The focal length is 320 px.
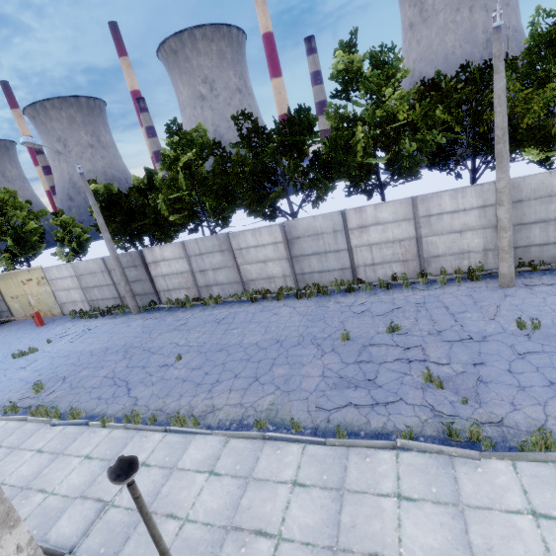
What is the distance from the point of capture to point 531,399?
7.02 m

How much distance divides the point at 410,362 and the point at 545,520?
4404 millimetres

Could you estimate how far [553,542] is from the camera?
4678mm

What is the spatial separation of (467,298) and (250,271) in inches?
397

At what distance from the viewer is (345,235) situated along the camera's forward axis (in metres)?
14.8

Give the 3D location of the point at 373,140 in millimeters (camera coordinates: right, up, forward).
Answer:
(4763, 6836, 15516)

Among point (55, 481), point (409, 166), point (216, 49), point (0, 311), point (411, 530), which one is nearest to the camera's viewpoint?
point (411, 530)

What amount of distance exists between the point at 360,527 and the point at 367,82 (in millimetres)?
15833

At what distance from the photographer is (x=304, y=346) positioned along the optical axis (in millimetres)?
11379

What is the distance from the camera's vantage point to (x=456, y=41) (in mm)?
60506

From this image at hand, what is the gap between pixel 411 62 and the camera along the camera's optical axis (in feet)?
224

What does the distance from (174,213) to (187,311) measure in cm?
673

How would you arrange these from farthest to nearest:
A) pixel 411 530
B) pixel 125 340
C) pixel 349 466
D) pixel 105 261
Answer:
pixel 105 261
pixel 125 340
pixel 349 466
pixel 411 530

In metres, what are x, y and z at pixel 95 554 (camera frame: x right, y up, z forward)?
(-3.47, -5.25, 6.17)

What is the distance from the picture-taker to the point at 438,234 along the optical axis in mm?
13562

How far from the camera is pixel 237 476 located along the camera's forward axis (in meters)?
7.01

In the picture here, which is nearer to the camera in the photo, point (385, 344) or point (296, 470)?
point (296, 470)

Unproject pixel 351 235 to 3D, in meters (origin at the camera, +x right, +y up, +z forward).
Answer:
(3.42, 2.00, 14.74)

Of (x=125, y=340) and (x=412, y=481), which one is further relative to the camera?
(x=125, y=340)

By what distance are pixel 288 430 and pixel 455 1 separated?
8346 cm

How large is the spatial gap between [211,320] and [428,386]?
410 inches

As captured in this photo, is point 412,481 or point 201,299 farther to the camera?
point 201,299

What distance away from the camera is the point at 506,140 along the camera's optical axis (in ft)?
33.4
